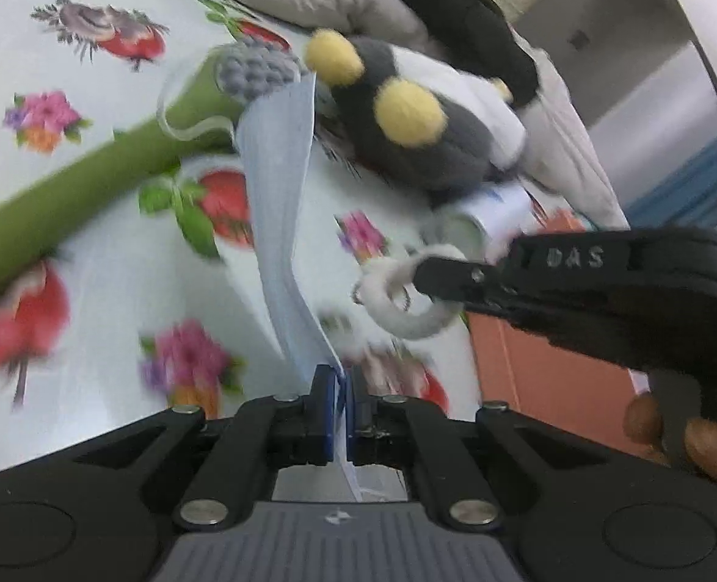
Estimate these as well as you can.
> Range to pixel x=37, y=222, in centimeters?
17.6 cm
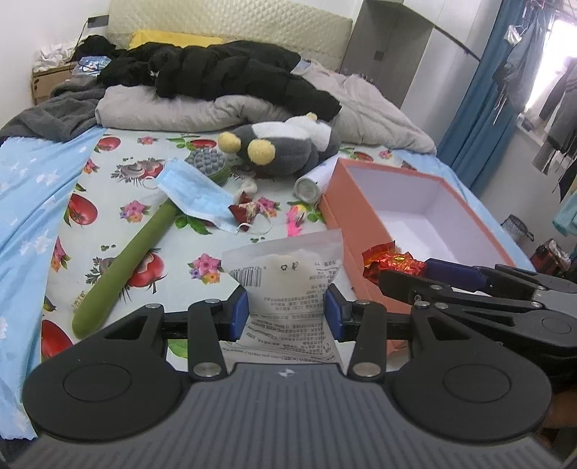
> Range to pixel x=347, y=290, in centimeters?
42.7 cm
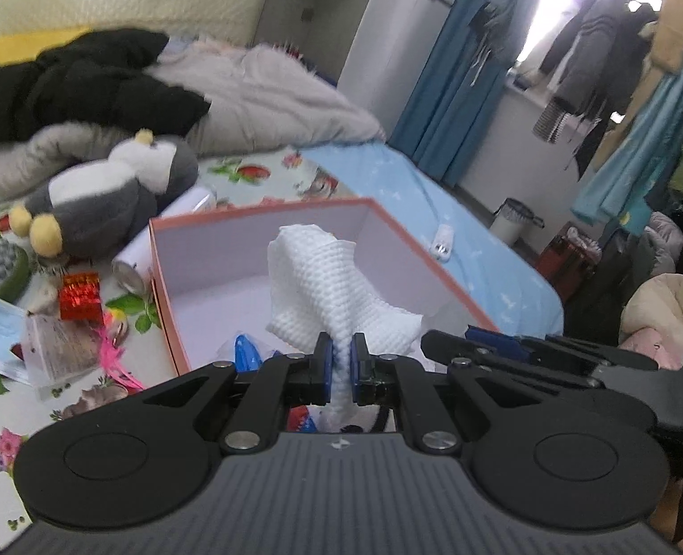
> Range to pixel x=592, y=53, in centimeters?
64.5 cm
